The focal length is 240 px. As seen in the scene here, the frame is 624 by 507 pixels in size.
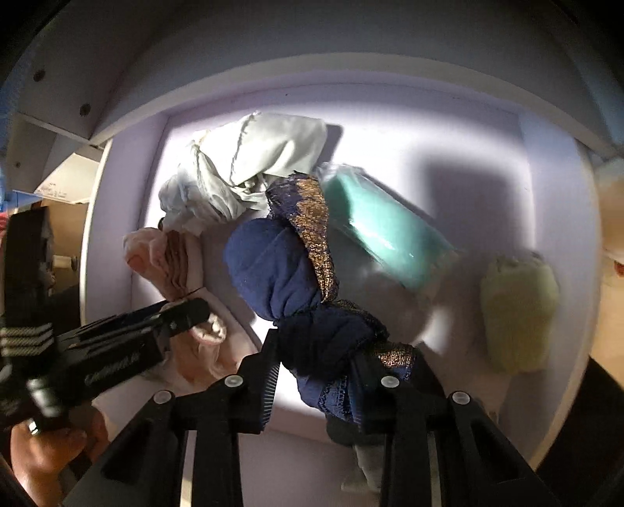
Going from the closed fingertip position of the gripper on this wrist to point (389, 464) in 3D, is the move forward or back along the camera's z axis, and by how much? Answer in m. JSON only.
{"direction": "back", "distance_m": 0.083}

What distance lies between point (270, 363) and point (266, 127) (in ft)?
0.461

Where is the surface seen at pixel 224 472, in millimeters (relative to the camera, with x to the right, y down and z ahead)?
(-20, 49, 41)

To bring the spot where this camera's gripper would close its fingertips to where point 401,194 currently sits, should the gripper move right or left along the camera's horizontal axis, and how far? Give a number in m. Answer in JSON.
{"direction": "right", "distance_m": 0.067}

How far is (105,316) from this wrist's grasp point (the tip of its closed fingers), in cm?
23.6

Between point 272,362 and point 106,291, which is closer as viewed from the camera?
point 272,362

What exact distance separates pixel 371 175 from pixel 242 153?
0.307 ft

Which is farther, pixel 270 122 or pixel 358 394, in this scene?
pixel 270 122

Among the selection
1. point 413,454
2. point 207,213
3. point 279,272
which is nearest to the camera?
point 413,454

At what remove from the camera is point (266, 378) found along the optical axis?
0.275ft

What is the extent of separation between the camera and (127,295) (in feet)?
0.753

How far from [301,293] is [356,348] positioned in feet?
0.116

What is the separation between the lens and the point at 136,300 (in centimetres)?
23.7

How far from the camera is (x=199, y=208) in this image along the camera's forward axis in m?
0.155

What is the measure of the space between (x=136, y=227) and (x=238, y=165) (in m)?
0.174

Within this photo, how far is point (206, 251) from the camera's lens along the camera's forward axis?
0.195 m

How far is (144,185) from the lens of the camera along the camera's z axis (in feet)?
0.729

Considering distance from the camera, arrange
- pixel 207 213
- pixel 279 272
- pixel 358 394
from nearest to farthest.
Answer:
pixel 358 394, pixel 279 272, pixel 207 213

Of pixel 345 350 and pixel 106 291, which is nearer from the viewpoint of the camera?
pixel 345 350

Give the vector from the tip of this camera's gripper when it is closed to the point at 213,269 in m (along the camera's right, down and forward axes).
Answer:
(-0.082, -0.040, 0.066)

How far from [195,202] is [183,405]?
0.438 ft

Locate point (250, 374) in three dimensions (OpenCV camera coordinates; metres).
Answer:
(-0.022, 0.039, 0.085)

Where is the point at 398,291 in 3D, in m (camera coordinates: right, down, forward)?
(0.065, 0.013, 0.164)

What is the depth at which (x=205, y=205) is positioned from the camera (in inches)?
6.05

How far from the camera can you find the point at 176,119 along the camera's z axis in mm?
223

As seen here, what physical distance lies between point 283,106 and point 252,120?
0.230 feet

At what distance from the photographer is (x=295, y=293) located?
0.111 m
